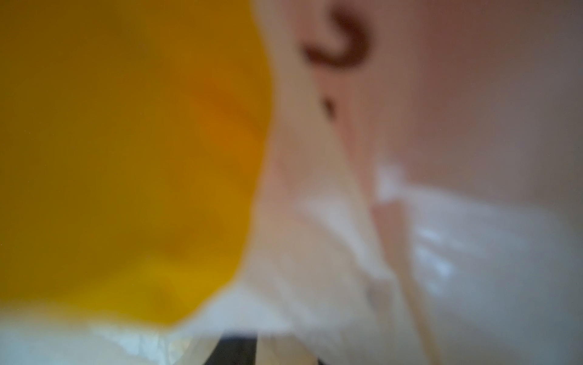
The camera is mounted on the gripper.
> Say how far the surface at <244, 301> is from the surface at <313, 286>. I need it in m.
Close to 0.047 metres.
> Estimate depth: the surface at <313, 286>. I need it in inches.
The camera is 4.7 inches from the surface at <313, 286>.
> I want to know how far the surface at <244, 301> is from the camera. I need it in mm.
132 millimetres.
